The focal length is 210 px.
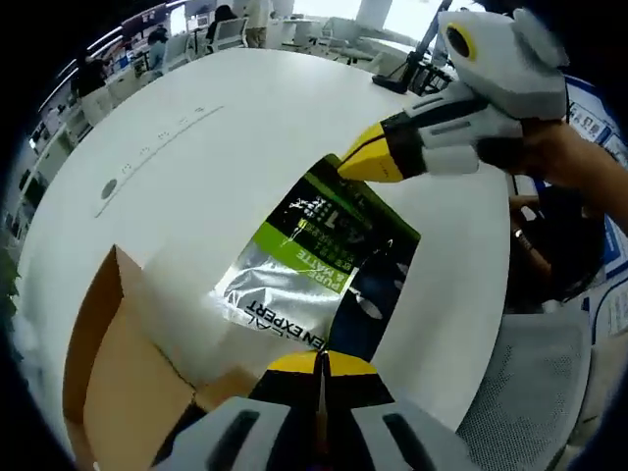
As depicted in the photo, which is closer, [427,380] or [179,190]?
[427,380]

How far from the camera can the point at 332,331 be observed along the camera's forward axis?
0.433 feet

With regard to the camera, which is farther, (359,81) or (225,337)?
(359,81)

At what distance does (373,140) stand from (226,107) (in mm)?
310

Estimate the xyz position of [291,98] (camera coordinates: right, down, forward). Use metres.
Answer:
(-0.058, -0.287, 0.294)

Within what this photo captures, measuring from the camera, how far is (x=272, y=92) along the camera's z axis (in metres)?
0.298

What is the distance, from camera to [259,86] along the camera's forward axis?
1.004 ft

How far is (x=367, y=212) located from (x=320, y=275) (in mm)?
62

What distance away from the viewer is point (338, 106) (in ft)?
0.988

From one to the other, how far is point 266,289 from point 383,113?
1.256 feet

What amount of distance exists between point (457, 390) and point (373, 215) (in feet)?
0.706

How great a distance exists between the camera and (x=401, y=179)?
0.403ft

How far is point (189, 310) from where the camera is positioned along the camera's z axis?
15.5cm

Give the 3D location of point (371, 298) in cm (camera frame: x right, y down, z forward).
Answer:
(3.4, 3.0, 14.2)

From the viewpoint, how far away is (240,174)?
0.703 ft

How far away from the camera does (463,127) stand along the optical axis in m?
0.080

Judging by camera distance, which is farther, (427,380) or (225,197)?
(225,197)
